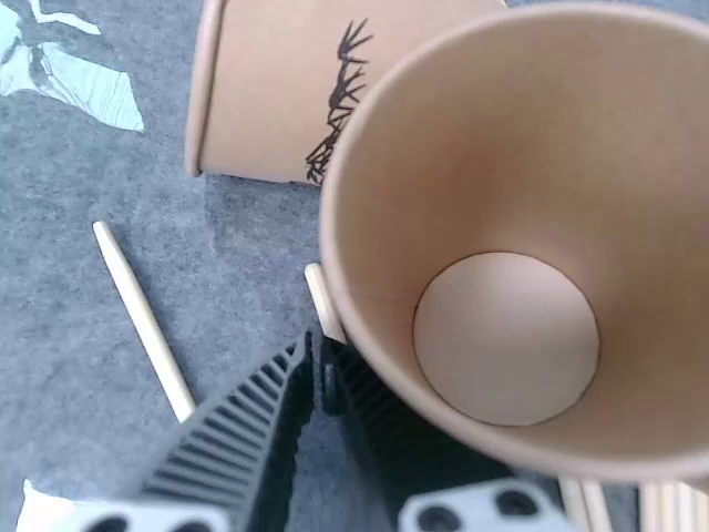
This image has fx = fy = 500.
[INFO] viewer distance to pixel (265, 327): 0.151 m
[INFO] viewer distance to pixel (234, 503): 0.078 m
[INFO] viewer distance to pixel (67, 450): 0.135 m
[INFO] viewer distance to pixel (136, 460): 0.137 m
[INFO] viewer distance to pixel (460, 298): 0.145 m
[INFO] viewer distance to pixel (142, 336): 0.141 m
